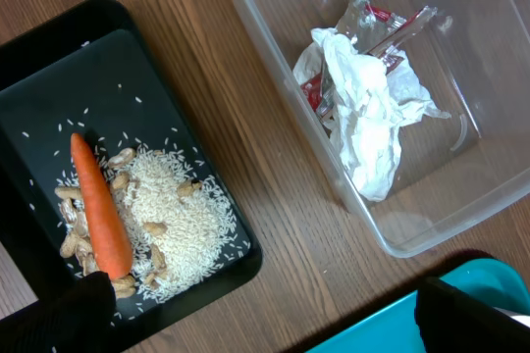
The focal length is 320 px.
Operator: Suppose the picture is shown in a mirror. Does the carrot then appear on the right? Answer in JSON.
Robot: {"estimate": "yes"}
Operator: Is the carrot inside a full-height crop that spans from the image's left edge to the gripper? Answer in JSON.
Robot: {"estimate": "yes"}
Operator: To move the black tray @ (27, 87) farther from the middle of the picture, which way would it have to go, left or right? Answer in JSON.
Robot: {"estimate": "left"}
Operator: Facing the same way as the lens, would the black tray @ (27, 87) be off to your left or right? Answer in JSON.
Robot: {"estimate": "left"}
